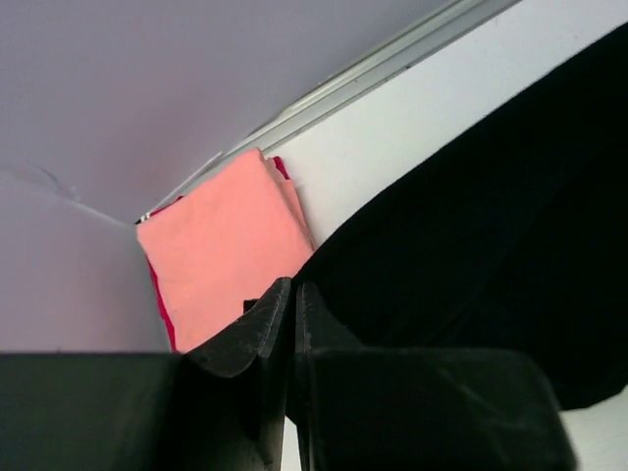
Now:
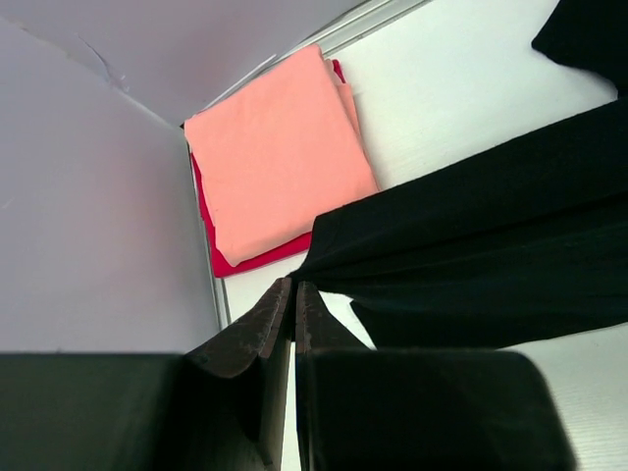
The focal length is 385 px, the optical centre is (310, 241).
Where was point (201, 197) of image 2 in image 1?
[159, 298]
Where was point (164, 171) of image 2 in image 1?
[120, 272]
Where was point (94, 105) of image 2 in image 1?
[44, 221]
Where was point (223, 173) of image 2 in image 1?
[178, 273]
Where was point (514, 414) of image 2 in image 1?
on the gripper
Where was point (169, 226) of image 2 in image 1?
[128, 329]
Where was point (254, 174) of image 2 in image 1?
[209, 272]
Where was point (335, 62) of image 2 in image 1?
[276, 159]
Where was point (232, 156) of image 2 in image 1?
[185, 257]
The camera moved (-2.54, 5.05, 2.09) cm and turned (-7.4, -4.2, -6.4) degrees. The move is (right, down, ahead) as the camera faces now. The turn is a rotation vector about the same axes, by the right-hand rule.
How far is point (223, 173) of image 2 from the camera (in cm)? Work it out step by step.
In image 1: (178, 273)
Lens distortion: small
Corrected for the turn = (178, 273) rotated by (7.4, 4.2, 6.4) degrees = (209, 210)
Parallax in y = 210 - 173 = 37 px
Pixels from centre = 210 - 241 = -31 px
Depth = (focal length * move down - pixels from centre * move ahead) / parallax = (385 * 5.05 - (-31) * 2.09) / 37 = (1944.25 - (-64.79)) / 37 = 2009.04 / 37 = 54.3 cm
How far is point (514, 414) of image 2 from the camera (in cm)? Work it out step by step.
In image 1: it moves with the camera, so can't triangulate
Depth: about 3.1 cm
